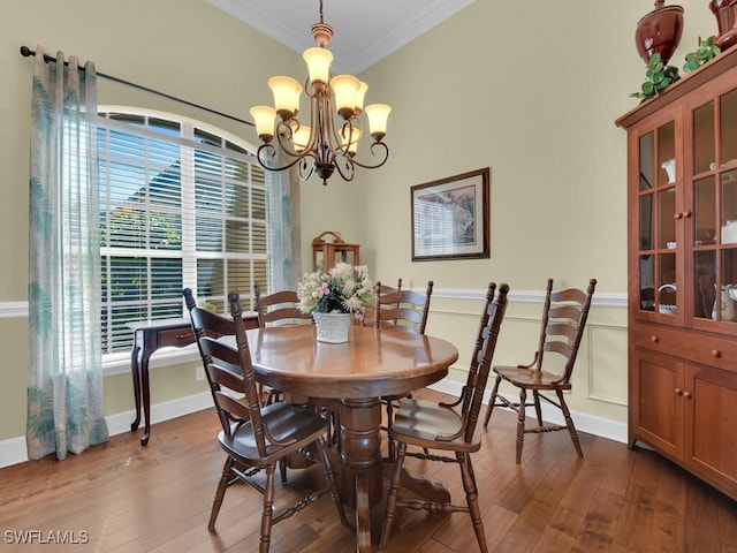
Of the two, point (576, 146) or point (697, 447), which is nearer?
point (697, 447)

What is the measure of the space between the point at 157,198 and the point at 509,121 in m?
2.96

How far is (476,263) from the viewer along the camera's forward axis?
3.15m

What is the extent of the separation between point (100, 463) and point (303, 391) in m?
1.76

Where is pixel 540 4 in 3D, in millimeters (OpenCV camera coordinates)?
(1328, -2100, 2721)

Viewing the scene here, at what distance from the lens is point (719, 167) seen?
5.48 feet

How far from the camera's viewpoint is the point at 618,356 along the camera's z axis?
238cm

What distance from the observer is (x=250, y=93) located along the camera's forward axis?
11.1ft

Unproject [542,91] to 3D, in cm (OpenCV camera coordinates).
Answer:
(134, -142, 272)

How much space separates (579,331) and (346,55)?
3.71 meters

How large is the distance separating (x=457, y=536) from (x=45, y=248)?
279cm

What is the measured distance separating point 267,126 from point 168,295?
1.78 metres

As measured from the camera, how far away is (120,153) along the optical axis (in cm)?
270

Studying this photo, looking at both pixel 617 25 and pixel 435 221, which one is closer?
pixel 617 25

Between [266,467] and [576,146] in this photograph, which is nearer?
[266,467]

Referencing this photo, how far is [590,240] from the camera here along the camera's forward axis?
2500 millimetres

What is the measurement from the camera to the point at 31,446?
85.2 inches

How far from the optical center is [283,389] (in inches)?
53.4

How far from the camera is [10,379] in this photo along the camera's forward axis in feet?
7.21

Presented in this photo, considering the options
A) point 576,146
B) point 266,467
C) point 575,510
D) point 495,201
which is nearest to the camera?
point 266,467

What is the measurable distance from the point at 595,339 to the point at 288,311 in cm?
220

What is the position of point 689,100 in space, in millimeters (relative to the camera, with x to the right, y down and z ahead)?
(1631, -893, 1795)

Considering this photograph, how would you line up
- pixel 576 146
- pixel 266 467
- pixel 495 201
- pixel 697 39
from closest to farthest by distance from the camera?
pixel 266 467 → pixel 697 39 → pixel 576 146 → pixel 495 201
